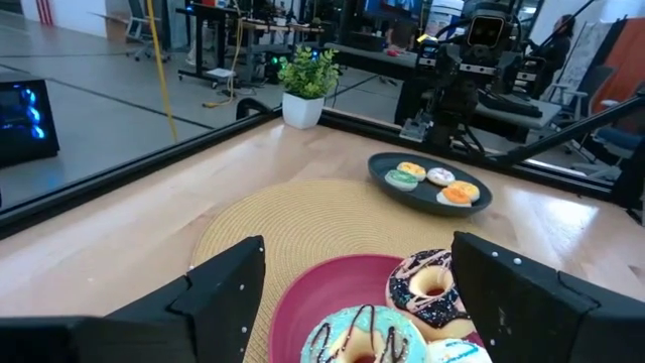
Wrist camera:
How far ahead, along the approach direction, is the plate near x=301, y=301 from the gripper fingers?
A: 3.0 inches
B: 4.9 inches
B: 4.9 inches
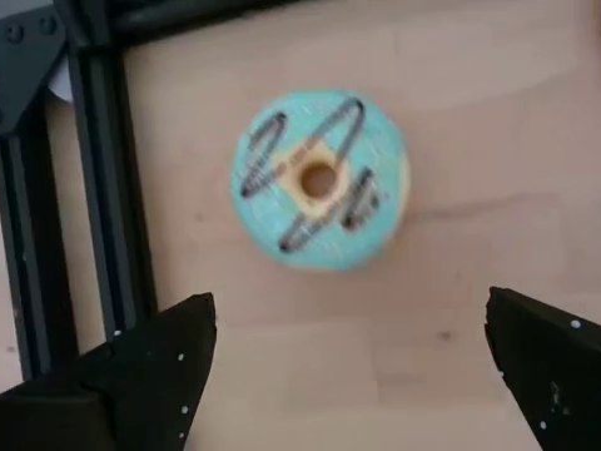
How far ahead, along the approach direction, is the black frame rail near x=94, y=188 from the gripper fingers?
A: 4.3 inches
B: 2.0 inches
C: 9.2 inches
A: 4.3 inches
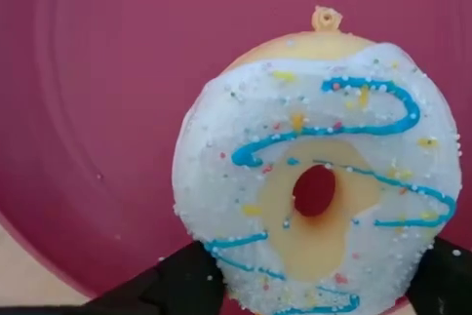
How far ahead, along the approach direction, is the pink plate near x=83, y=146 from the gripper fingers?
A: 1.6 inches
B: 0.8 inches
B: 0.8 inches
